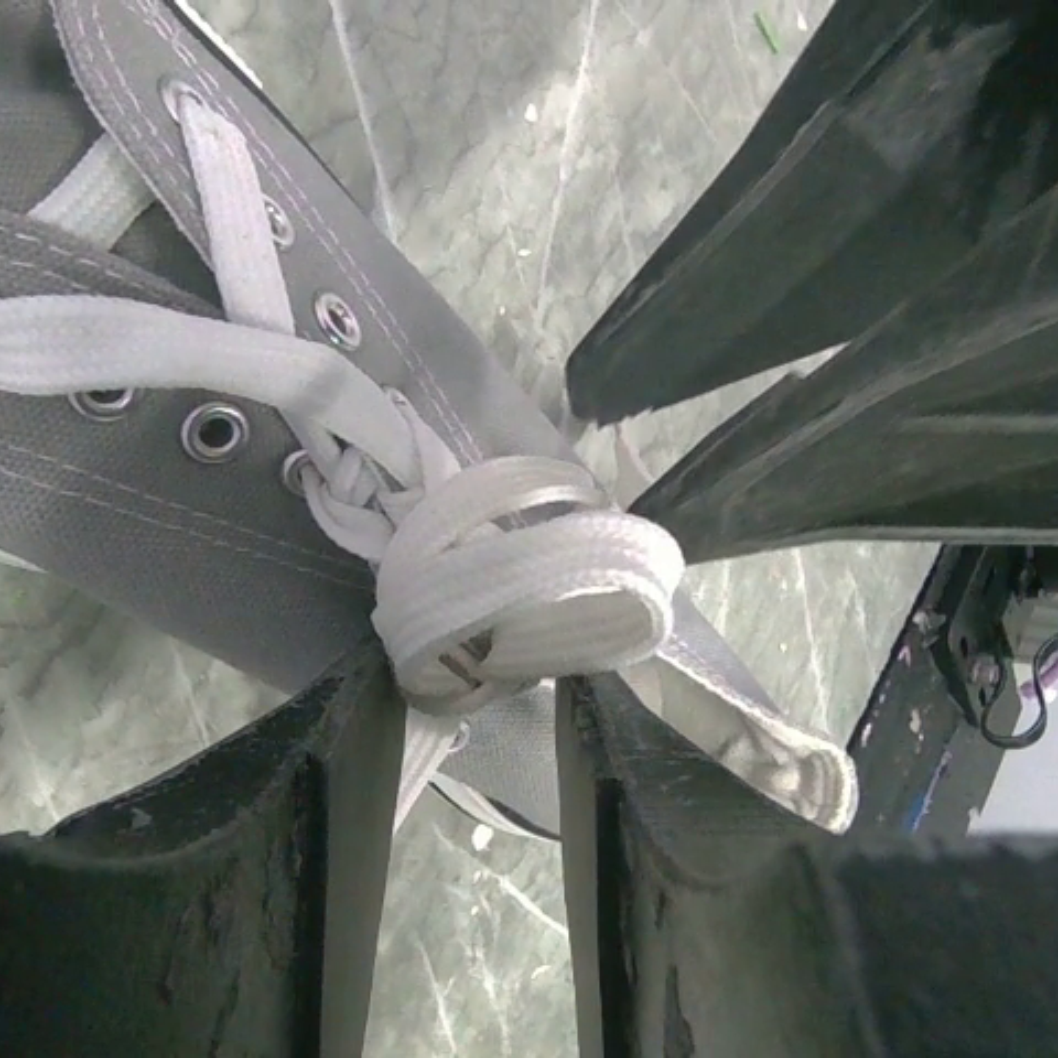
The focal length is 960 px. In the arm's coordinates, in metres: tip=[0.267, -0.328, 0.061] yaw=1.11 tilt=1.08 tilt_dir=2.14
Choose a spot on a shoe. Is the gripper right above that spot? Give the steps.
Shoe: at (56, 340)
Going straight down, the gripper lands at: (295, 614)
Gap right in the image ≈ -0.063 m
Gap up in the image ≈ 0.040 m
Image right, in the arm's axes = (cos(yaw), sin(yaw)) = (cos(1.11), sin(1.11)) = (0.445, 0.896)
Image up, in the arm's axes = (-sin(yaw), cos(yaw)) = (-0.896, 0.445)
Move = gap right × image right + gap up × image up = -0.063 × (0.445, 0.896) + 0.040 × (-0.896, 0.445) = (-0.064, -0.039) m
Target = tip + move = (0.267, -0.328) + (-0.064, -0.039) = (0.203, -0.367) m
Distance to move = √((-0.064)² + (-0.039)²) = 0.075 m
Lined up (within 0.02 m)? 0.075 ≥ 0.02, so no
